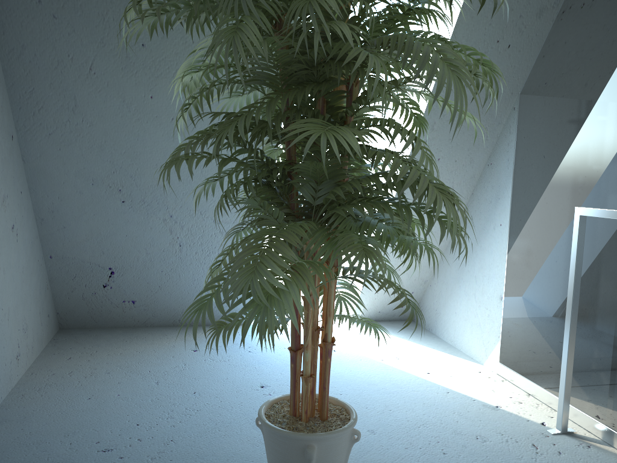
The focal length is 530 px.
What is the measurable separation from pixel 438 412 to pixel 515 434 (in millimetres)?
301

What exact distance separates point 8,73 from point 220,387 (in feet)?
5.04

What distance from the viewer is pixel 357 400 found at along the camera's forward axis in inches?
89.4

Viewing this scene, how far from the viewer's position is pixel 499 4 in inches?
86.9

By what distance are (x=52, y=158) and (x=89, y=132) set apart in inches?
8.7

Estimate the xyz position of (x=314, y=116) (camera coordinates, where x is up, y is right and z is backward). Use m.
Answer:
(0.31, 0.02, -1.45)

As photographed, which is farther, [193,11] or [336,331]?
[336,331]

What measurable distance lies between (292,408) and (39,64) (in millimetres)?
1617

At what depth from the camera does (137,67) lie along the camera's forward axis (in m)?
2.14

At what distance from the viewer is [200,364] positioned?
2625 millimetres

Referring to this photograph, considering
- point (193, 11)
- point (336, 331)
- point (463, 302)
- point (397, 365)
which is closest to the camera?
point (193, 11)

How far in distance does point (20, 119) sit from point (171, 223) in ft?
2.71

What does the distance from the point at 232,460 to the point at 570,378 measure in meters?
1.28

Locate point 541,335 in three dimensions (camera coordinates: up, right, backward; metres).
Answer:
(-0.45, 1.02, -2.34)

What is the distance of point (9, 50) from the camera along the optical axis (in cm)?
202

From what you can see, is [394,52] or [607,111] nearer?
[394,52]

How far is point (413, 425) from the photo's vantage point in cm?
205

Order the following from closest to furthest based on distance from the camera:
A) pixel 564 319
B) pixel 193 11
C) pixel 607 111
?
1. pixel 193 11
2. pixel 607 111
3. pixel 564 319

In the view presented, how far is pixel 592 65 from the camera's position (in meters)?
2.07

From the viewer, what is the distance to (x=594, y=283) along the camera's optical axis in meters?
2.05

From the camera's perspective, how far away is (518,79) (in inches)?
97.3

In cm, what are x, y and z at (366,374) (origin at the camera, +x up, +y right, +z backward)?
(-69, 28, -257)

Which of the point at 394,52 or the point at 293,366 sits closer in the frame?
the point at 394,52
